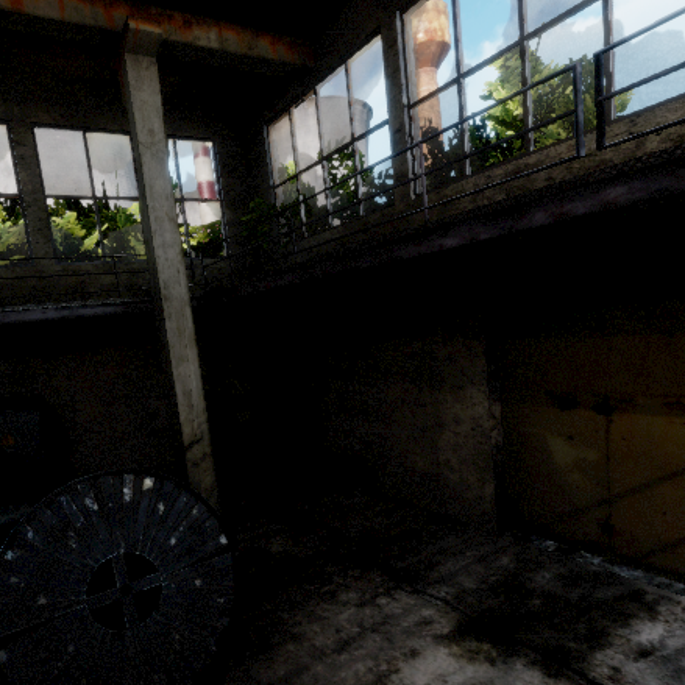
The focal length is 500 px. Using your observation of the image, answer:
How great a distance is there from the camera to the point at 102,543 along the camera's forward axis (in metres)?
3.97

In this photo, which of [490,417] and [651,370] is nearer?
[651,370]

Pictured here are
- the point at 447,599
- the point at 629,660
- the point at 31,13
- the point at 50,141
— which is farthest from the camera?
the point at 50,141

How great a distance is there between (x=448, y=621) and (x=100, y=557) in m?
3.65

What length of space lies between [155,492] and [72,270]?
6.86 m

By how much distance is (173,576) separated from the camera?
4.18 metres

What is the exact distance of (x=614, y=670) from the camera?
4.43 m

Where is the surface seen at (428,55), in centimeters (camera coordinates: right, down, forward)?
(1077, -3748, 7172)

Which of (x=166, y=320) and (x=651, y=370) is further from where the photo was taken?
(x=166, y=320)

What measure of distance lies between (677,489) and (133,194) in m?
83.9

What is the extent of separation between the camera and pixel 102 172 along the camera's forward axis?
72265 mm

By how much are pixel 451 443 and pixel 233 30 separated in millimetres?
7534

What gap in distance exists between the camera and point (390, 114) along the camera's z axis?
26.7 feet

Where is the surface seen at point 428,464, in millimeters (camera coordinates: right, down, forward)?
(1375, 2040, 8257)

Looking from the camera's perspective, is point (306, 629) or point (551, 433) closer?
point (306, 629)

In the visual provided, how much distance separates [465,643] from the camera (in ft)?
16.0

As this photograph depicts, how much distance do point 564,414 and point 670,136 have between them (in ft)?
10.5

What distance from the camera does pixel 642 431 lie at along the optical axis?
19.7 feet

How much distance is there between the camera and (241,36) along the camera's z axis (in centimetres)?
862

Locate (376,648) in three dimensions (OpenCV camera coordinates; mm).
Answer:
(337, 3117, 4853)

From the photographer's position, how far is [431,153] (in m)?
11.9

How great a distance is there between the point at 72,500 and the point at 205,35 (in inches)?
296

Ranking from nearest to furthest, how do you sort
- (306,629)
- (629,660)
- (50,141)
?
1. (629,660)
2. (306,629)
3. (50,141)
